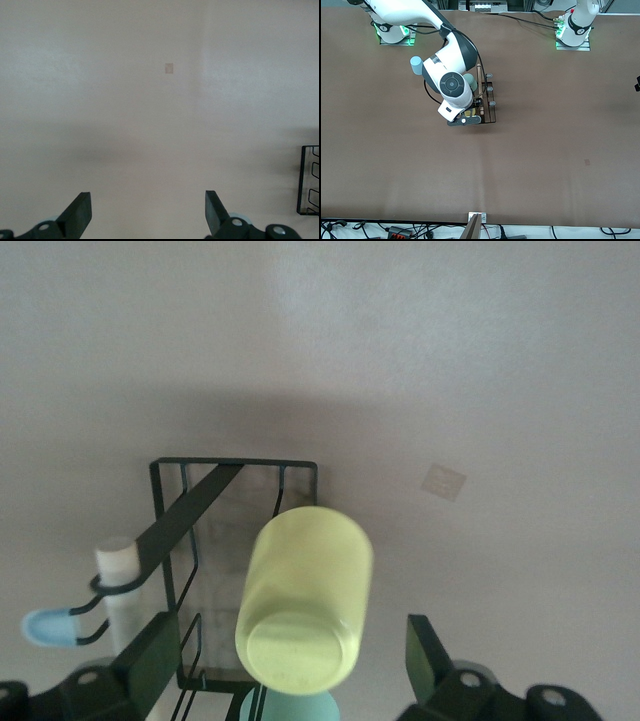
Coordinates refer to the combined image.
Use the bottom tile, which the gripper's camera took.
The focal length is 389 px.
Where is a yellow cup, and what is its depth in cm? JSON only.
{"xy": [302, 604], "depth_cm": 17.7}
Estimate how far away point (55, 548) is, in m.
0.341
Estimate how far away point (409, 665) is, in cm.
14.2
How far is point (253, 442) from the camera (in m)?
0.302
